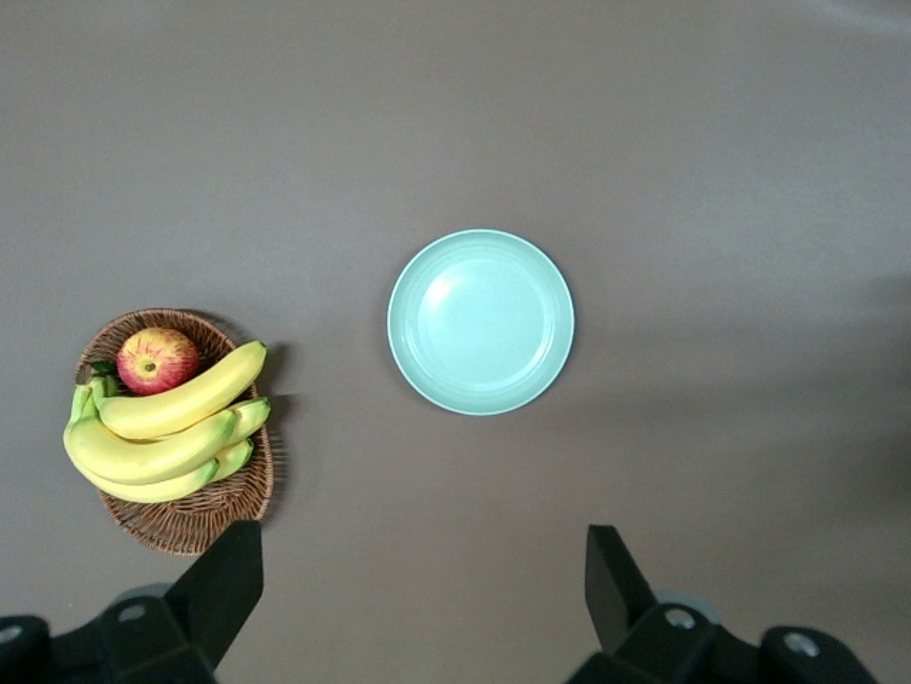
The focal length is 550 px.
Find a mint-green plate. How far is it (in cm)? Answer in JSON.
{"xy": [481, 321], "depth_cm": 60.7}
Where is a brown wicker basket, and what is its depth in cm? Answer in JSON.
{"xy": [178, 527], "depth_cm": 62.7}
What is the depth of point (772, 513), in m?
0.628
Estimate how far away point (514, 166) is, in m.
0.594
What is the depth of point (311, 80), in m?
0.589
